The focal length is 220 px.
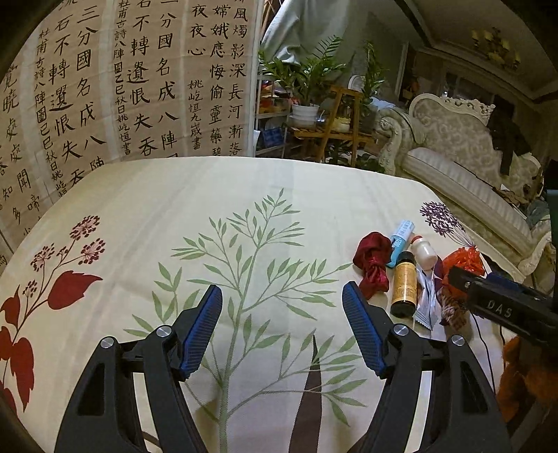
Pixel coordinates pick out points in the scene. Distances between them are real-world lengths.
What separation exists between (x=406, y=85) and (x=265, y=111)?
4.42 m

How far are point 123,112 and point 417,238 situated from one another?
87.9 centimetres

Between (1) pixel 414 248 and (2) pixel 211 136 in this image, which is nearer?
(1) pixel 414 248

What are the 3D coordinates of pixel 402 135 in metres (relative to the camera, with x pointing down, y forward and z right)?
(-0.724, 1.256, 0.883)

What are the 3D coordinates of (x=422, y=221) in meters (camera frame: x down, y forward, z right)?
(-0.021, 0.280, 0.219)

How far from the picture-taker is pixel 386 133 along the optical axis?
1.36 metres

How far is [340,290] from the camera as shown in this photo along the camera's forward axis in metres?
0.18

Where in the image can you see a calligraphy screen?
(105, 87)

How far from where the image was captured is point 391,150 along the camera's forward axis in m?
1.38

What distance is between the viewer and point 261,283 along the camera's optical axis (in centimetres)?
17.9

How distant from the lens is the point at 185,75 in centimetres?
57.6

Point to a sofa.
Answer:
(464, 164)

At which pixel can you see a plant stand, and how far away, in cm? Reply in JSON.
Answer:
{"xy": [331, 115], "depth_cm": 100.4}

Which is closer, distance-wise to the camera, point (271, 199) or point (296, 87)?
point (271, 199)

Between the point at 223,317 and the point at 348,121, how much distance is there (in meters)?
1.26

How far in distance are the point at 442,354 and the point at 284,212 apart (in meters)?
0.23

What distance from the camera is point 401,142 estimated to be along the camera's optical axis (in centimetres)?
129.2

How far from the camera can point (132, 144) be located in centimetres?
59.7

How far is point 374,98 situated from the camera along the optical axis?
2.23 m

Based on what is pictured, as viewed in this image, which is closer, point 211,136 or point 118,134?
point 118,134
